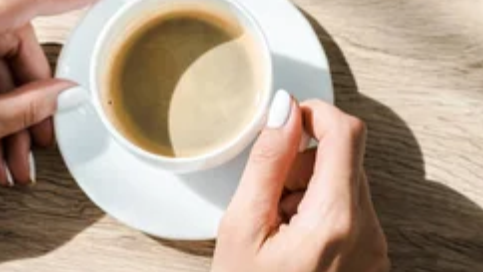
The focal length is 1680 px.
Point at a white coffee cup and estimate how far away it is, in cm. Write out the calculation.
Location: (154, 11)
Edges: (126, 5), (242, 151)
Size in the image = √((242 − 126)² + (151 − 5)²) = 186 px
Physical size ≈ 9.1 cm
Distance from the camera = focal length × physical size ÷ size in the image = 1680 × 9.1 ÷ 186 = 82.2 cm
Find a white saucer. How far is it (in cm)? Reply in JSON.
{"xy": [150, 183], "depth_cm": 83.6}
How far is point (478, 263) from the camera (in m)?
0.867
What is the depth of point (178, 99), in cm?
84.5
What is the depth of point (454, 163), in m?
0.875
